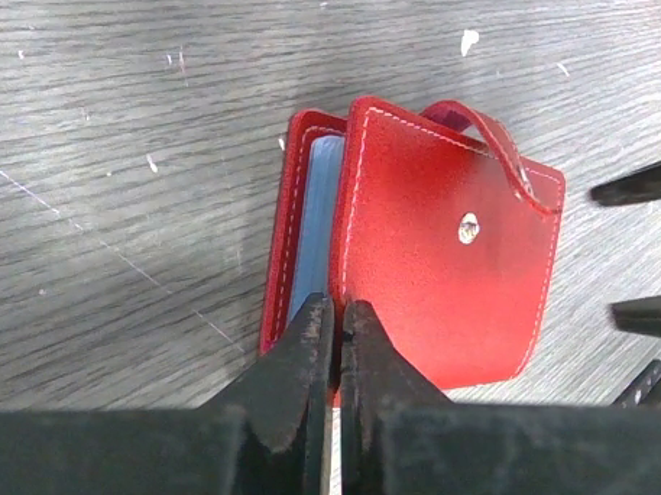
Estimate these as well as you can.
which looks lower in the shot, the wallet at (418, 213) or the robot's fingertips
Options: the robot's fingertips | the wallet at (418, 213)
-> the robot's fingertips
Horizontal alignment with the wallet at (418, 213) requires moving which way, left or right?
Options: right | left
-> right
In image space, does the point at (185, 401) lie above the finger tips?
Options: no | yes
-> no
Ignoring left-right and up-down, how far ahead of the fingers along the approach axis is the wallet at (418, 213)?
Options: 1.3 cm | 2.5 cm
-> 2.5 cm
